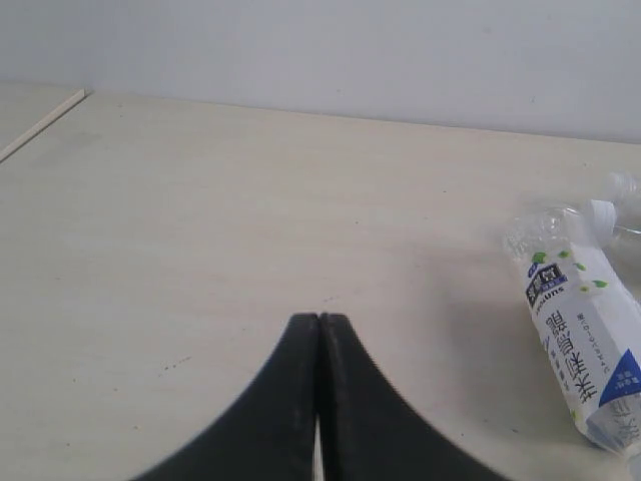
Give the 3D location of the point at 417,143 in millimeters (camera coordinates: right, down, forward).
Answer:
(123, -94, 619)

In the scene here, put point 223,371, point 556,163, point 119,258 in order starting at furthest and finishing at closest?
1. point 556,163
2. point 119,258
3. point 223,371

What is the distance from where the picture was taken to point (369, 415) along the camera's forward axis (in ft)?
0.24

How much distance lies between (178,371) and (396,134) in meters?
0.42

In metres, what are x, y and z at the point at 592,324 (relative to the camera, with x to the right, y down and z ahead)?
(0.171, 0.066, 0.311)

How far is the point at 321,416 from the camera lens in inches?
4.00

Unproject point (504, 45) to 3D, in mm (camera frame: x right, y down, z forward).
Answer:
(224, -208, 600)

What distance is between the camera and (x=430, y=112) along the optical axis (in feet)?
2.16

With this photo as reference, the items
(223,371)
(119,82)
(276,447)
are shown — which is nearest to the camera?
(276,447)

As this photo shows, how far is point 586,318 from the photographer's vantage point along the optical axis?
316 mm

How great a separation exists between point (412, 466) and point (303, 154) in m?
0.53

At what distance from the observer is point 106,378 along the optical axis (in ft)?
1.03

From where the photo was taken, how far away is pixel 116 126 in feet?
1.99

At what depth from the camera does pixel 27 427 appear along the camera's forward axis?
28.5cm

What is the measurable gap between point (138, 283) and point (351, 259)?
0.17 meters

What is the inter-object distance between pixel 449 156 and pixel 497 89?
0.12m

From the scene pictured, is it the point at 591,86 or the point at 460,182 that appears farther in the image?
the point at 591,86

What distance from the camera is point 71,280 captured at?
1.261ft

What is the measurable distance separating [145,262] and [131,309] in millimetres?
53

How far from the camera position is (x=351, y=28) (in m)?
0.60

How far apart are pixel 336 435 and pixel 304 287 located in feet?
1.05

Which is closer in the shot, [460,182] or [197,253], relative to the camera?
[197,253]

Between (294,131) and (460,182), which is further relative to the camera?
(294,131)
